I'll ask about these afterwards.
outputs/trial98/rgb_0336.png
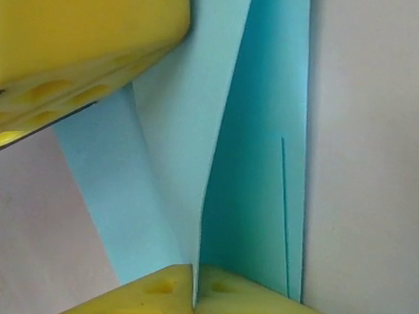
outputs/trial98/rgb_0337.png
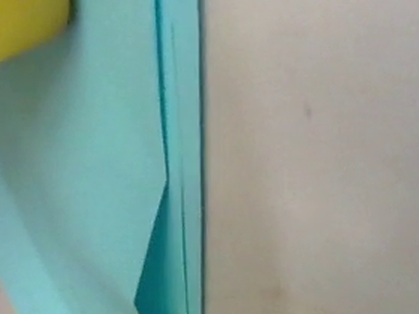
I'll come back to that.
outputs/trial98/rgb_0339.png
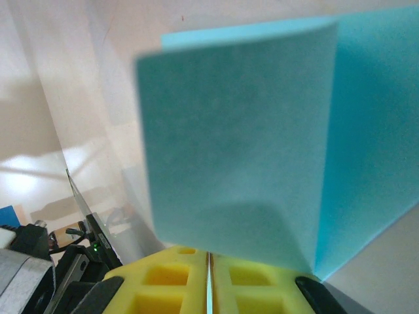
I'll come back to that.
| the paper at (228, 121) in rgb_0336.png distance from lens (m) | 0.09 |
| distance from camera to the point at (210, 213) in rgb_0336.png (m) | 0.10 |
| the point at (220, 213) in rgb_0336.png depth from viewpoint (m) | 0.09 |
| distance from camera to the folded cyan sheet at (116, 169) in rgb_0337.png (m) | 0.08 |
